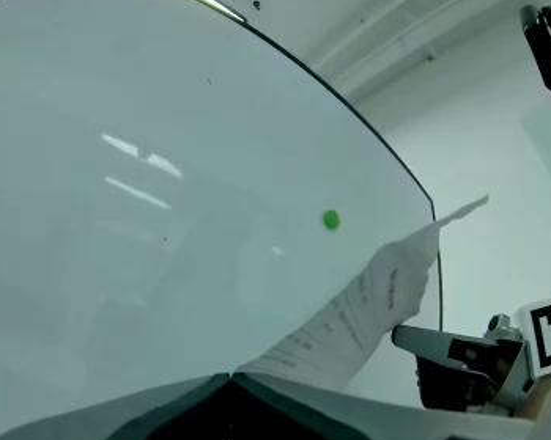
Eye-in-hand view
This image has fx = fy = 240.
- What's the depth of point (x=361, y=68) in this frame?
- 201.8 cm
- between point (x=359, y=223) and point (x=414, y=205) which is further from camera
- Point (x=414, y=205)
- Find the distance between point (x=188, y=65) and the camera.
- 31.6 cm
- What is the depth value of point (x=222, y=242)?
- 25.0 cm
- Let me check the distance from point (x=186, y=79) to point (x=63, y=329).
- 34.1 cm
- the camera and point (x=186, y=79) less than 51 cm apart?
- Yes
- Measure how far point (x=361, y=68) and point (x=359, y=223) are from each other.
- 218.4 cm
